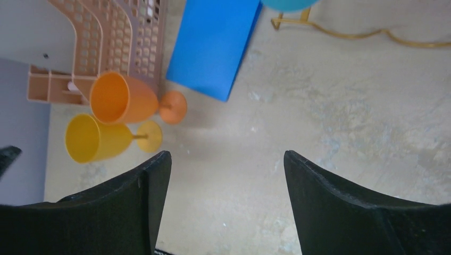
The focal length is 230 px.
Tell me the gap between the fingertips and the gold rack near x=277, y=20. In centimeters, please. Format: JSON -> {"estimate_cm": 36.0}
In gripper-forward terms, how far away is the blue board near x=218, y=21 from the tips? In centimeters, please. Format: JSON -> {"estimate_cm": 37.1}
Checking alignment with the blue board near x=218, y=21: does the arm go left or right? Format: JSON -> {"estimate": "left"}
